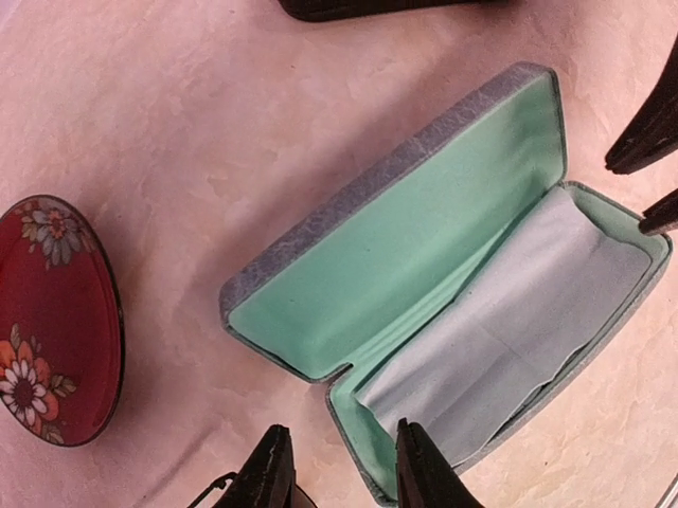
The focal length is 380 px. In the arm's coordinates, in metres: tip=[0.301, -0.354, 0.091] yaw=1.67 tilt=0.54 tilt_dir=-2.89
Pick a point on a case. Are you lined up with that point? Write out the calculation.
Case: at (450, 290)
Where the gripper would land: (357, 378)
Offset right in the image: about 0.042 m
Offset up in the image: about 0.039 m
Image right, in the arm's axes = (cos(yaw), sin(yaw)) = (cos(1.67), sin(1.67)) = (-0.099, 0.995)
Image up, in the arm's axes = (-sin(yaw), cos(yaw)) = (-0.995, -0.099)
Move = offset right * image right + offset up * image up = 0.042 * (-0.099, 0.995) + 0.039 * (-0.995, -0.099) = (-0.043, 0.038) m
New position = tip + move = (0.301, -0.354) + (-0.043, 0.038) = (0.258, -0.316) m
Length of the move = sqrt((-0.043)^2 + 0.038^2) = 0.057 m
Lined up (within 0.02 m)? 0.057 >= 0.02, so no
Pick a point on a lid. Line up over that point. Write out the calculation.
Lid: at (59, 306)
Where the gripper would land: (357, 378)
Offset right in the image: about -0.182 m
Offset up in the image: about 0.030 m
Image right, in the arm's axes = (cos(yaw), sin(yaw)) = (cos(1.67), sin(1.67)) = (-0.099, 0.995)
Image up, in the arm's axes = (-sin(yaw), cos(yaw)) = (-0.995, -0.099)
Move = offset right * image right + offset up * image up = -0.182 * (-0.099, 0.995) + 0.030 * (-0.995, -0.099) = (-0.012, -0.184) m
New position = tip + move = (0.301, -0.354) + (-0.012, -0.184) = (0.289, -0.538) m
Length of the move = sqrt((-0.012)^2 + (-0.184)^2) = 0.184 m
Already lined up (within 0.02 m)? 0.184 >= 0.02, so no
